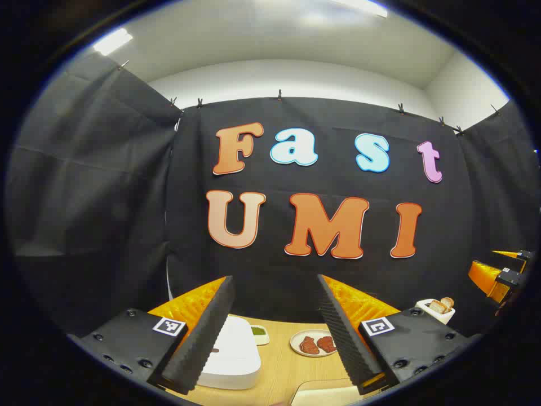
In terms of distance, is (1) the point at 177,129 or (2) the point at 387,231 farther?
(1) the point at 177,129

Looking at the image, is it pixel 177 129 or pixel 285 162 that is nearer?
pixel 285 162

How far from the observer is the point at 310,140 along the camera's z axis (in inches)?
32.61

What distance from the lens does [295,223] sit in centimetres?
77.4

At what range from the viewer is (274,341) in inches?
20.28

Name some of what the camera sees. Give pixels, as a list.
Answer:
- pale wooden worktop (282, 366)

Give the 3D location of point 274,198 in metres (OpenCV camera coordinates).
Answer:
(0.017, -0.022, 0.825)

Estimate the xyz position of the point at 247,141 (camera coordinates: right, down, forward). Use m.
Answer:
(-0.127, -0.376, 0.918)

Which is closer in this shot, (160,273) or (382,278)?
(382,278)

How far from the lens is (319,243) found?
0.731m

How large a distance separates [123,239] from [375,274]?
3.809ft

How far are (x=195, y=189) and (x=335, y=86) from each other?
116.1 centimetres

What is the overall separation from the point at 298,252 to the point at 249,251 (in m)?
0.235

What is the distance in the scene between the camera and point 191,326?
0.065 m

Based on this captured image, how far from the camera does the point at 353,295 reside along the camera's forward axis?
0.099 metres

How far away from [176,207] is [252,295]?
0.695 metres

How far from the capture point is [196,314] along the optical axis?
0.256 feet

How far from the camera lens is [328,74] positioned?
910 millimetres
